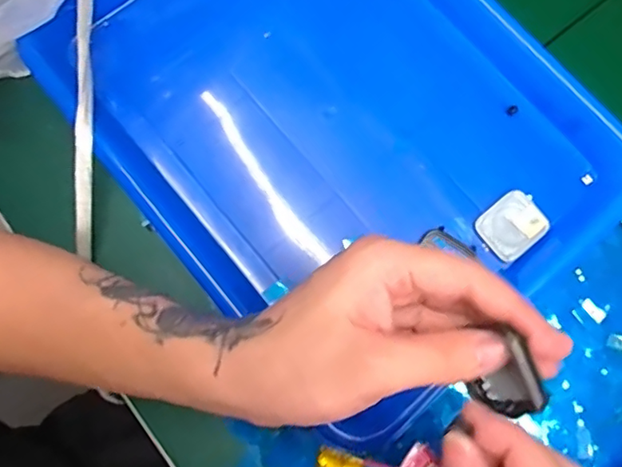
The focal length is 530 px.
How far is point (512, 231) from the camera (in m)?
0.327
